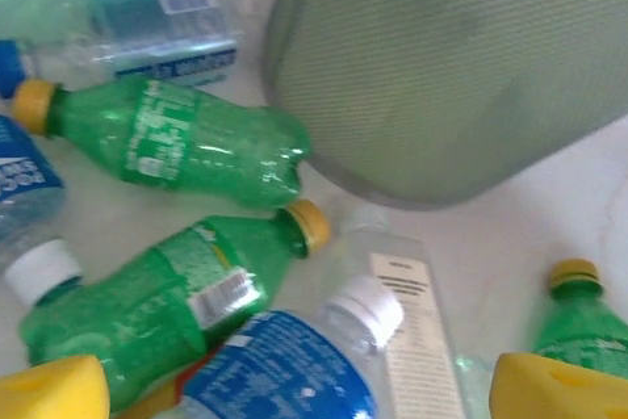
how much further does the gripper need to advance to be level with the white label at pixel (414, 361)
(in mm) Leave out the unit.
108
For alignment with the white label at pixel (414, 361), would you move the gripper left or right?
right
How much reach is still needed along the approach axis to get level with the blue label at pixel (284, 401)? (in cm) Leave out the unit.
5.6
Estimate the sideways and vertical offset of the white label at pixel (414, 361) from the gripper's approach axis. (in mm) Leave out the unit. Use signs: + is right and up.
(54, -99)
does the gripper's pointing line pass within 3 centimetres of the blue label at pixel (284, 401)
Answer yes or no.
no
